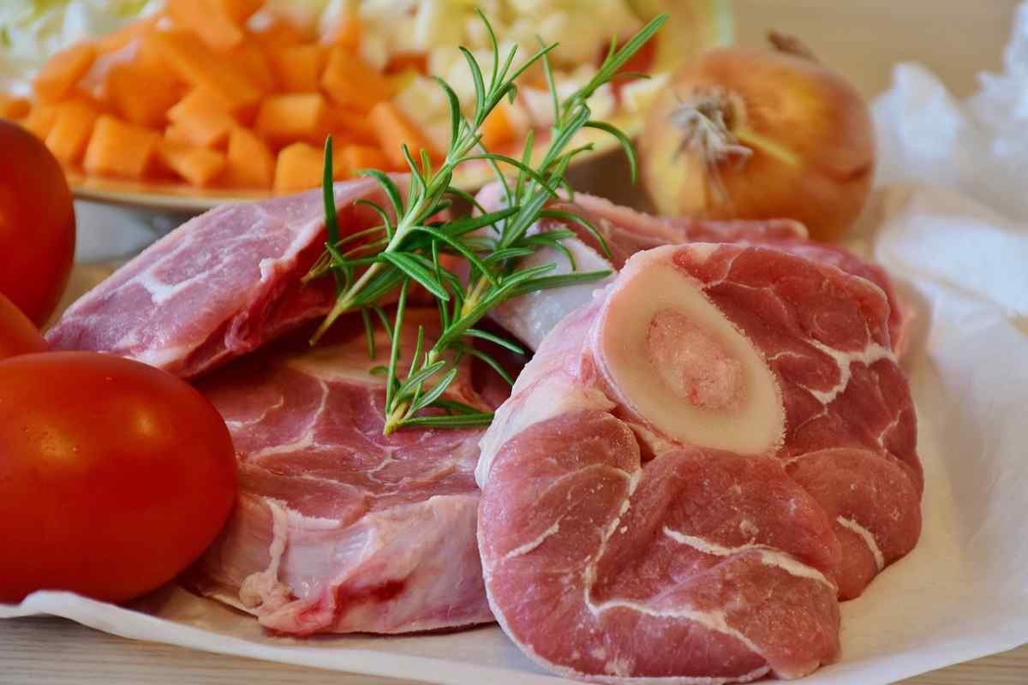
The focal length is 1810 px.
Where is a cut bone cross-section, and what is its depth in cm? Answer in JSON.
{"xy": [684, 360], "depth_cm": 44.5}
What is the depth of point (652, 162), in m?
0.659
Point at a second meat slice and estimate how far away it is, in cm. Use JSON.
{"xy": [344, 500], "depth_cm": 44.9}
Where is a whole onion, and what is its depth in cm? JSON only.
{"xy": [761, 140], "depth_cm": 62.7}
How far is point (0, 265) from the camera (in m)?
0.525
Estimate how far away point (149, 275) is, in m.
0.514
